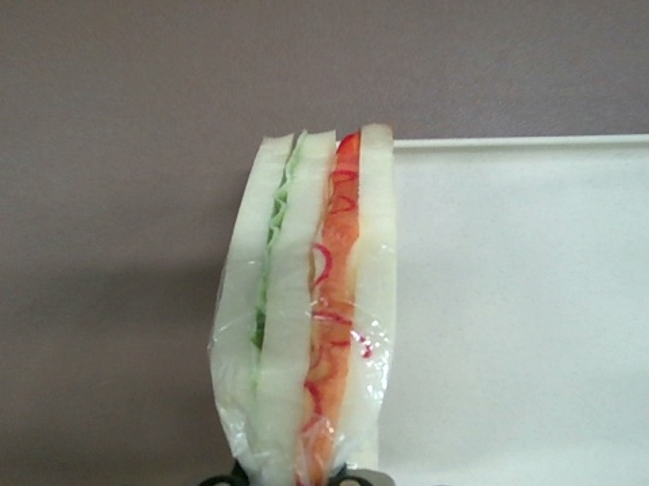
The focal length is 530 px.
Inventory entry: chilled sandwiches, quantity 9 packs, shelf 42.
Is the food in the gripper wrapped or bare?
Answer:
It is wrapped in clear plastic.
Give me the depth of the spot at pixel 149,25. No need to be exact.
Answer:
252 mm
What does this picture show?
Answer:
A gripper holds a plastic-wrapped sandwich with green and red-orange fillings, with a pale tray-like surface to the right and a brownish-grey surface behind.
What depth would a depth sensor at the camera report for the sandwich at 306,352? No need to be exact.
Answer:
129 mm
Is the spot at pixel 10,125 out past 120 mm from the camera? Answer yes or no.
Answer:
yes
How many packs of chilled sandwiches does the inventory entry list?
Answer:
The entry lists 9 packs.
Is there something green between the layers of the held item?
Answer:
Yes, there is a thin green layer that looks like lettuce.
